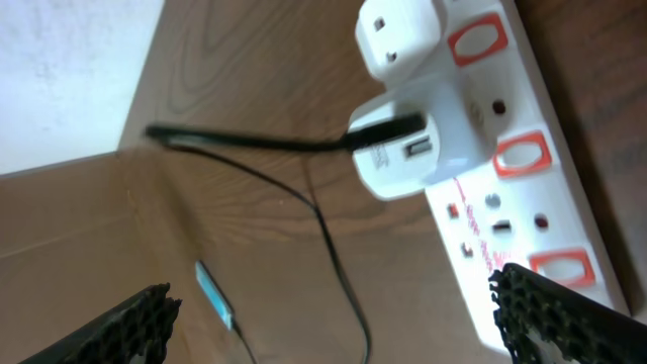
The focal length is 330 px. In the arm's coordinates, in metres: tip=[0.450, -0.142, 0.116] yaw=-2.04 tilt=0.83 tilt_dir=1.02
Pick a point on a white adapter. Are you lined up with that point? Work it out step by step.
White adapter: pixel (419, 160)
Where the gripper would land, going straight down: (477, 201)
Gap right in the picture ≈ -0.015 m
Gap up in the picture ≈ 0.025 m
Picture right, in the arm's axes = (cos(yaw), sin(yaw)) = (cos(-2.04), sin(-2.04)) = (-0.452, -0.892)
Picture up, in the arm's axes = (-sin(yaw), cos(yaw)) = (0.892, -0.452)
Move = gap right × picture right + gap up × picture up = -0.015 × (-0.452, -0.892) + 0.025 × (0.892, -0.452) = (0.029, 0.002) m
New position = tip + move = (0.450, -0.142) + (0.029, 0.002) = (0.479, -0.140) m
Distance to move = √(0.029² + 0.002²) = 0.029 m
Lined up (within 0.02 m)? 0.029 ≥ 0.02, so no
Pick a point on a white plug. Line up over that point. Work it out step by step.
White plug: pixel (398, 30)
Where the gripper would land, going straight down: (477, 201)
Gap right in the picture ≈ -0.049 m
Gap up in the picture ≈ 0.078 m
Picture right, in the arm's axes = (cos(yaw), sin(yaw)) = (cos(-2.04), sin(-2.04)) = (-0.452, -0.892)
Picture up, in the arm's axes = (-sin(yaw), cos(yaw)) = (0.892, -0.452)
Move = gap right × picture right + gap up × picture up = -0.049 × (-0.452, -0.892) + 0.078 × (0.892, -0.452) = (0.092, 0.008) m
New position = tip + move = (0.450, -0.142) + (0.092, 0.008) = (0.542, -0.134) m
Distance to move = √(0.092² + 0.008²) = 0.092 m
Lined up before the move (within 0.02 m)? 0.092 ≥ 0.02, so no
